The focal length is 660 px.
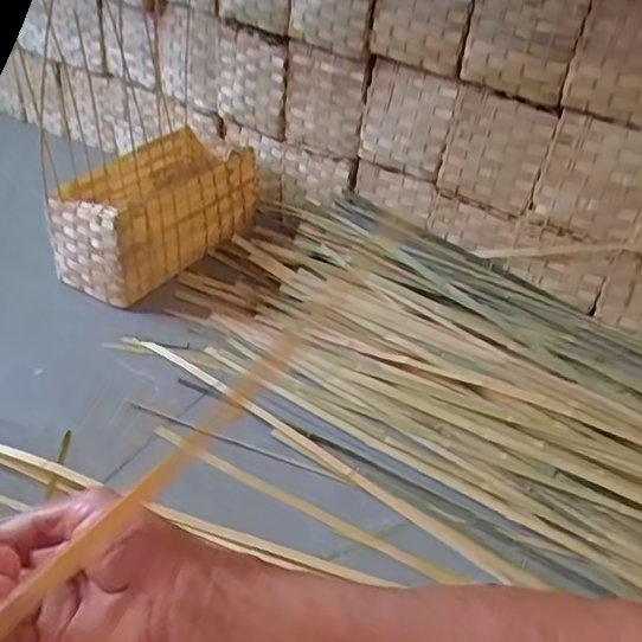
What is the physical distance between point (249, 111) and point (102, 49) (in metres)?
0.484

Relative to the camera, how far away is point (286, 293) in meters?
1.346

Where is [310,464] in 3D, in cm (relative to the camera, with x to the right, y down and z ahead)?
(-1.6, 22.4, 102.7)

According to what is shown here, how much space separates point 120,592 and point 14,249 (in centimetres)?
130.0

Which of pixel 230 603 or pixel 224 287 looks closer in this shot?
pixel 230 603

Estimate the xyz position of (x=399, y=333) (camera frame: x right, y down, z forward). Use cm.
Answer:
(14.6, 2.3, 122.4)

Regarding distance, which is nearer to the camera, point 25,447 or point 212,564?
point 212,564

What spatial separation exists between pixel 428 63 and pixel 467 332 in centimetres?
53.3

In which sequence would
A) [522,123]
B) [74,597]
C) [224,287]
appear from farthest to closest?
[224,287] > [522,123] > [74,597]

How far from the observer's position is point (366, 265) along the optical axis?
1.341 metres

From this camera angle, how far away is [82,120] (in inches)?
72.92

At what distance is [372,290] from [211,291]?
336 millimetres

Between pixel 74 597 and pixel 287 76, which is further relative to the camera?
pixel 287 76

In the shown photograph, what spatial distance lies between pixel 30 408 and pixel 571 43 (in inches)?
43.31

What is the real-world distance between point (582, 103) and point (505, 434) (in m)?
0.636

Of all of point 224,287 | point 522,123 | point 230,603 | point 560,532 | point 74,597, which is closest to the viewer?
point 230,603

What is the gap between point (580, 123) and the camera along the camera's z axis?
1.164 metres

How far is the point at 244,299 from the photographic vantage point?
1354 millimetres

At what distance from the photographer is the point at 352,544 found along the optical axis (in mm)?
917

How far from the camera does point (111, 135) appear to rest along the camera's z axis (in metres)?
1.821

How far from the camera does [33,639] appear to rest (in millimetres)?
301

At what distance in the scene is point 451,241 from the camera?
1367 millimetres

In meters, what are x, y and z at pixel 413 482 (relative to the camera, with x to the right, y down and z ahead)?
(0.143, 0.249, 1.016)
